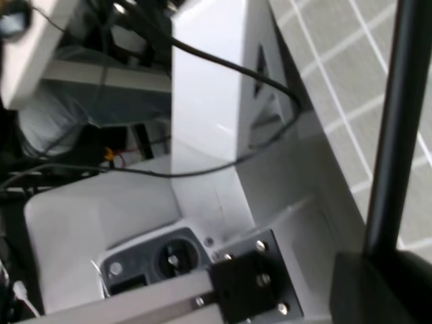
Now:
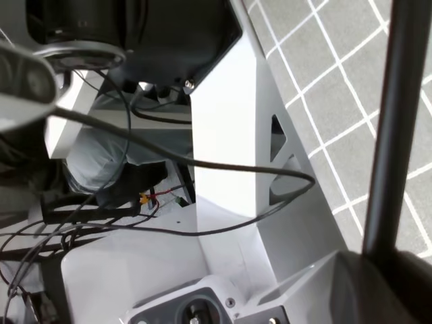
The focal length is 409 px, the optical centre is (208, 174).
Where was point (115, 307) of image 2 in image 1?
[85, 253]
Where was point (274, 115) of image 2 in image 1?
[260, 45]
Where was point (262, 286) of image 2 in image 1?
[239, 229]
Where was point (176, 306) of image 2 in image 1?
[153, 247]
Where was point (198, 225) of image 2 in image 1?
[173, 169]
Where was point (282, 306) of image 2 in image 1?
[270, 230]
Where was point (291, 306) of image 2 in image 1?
[279, 232]
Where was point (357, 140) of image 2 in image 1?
[356, 51]
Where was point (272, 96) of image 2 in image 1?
[260, 21]
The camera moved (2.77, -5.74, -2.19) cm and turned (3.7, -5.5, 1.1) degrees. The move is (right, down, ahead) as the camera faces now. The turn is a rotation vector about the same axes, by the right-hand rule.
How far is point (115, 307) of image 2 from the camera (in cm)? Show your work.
Match in image 1: (85, 253)
Lens distortion: small
Without the rotation = (85, 253) rotated by (-3.7, 5.5, -1.1) degrees = (127, 281)
Shift in y = 281 − 307 = -26 px
Pixels from centre = 281 − 174 = 107 px
Depth = (focal length × move down − pixels from centre × move ahead) ÷ shift = (409 × (-5.74) − 107 × (-2.19)) ÷ (-26) = (-2347.66 − (-234.33)) ÷ (-26) = -2113.33 ÷ (-26) = 81.3 cm
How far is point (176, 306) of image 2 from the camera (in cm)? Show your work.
Match in image 1: (153, 247)
Lens distortion: small
Without the rotation = (153, 247) rotated by (-3.7, 5.5, -1.1) degrees = (194, 275)
Shift in y = 275 − 306 = -31 px
Pixels from centre = 275 − 174 = 101 px
Depth = (focal length × move down − pixels from centre × move ahead) ÷ shift = (409 × (-5.74) − 101 × (-2.19)) ÷ (-31) = (-2347.66 − (-221.19)) ÷ (-31) = -2126.47 ÷ (-31) = 68.6 cm
